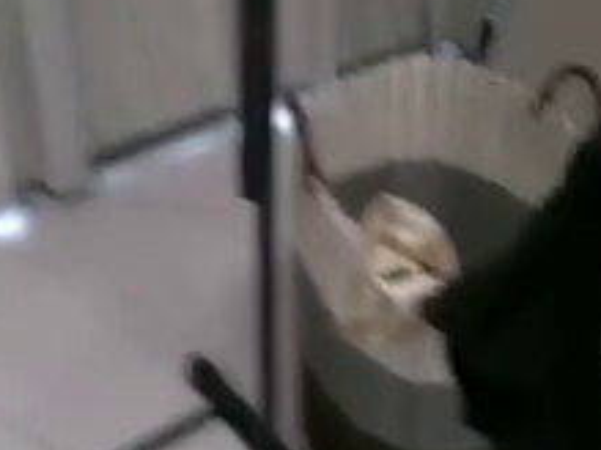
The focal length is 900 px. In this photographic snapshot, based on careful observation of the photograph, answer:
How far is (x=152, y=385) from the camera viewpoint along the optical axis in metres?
1.34

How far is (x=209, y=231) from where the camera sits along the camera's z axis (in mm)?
1664

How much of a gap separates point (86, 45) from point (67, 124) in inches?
6.64

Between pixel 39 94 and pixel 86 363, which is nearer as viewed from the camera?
pixel 86 363

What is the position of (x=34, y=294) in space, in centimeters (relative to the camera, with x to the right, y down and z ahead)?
(-45.9, 12.3, 149.0)

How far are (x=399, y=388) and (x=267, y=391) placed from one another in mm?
221

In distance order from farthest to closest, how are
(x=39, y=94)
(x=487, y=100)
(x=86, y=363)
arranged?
(x=39, y=94) > (x=86, y=363) > (x=487, y=100)

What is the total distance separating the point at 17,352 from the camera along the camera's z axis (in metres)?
1.37

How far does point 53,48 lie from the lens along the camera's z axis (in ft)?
5.07

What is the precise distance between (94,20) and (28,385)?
0.73m

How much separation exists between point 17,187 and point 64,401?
0.55 m

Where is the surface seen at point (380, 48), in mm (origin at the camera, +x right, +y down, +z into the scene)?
(189, -425, 2247)

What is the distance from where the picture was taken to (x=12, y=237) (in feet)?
5.29

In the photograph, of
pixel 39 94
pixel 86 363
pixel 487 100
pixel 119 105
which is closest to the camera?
pixel 487 100

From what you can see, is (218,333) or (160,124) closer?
(218,333)

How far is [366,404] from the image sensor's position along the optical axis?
1032mm

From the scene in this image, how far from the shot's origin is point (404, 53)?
7.591 ft

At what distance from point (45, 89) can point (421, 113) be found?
2.274 ft

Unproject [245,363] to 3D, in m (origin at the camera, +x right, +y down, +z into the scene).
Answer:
(-0.087, 0.222, 1.385)

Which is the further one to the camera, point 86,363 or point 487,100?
point 86,363

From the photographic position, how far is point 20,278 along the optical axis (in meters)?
1.52

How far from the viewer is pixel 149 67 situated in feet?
5.99

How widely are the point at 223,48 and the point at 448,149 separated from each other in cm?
77.1
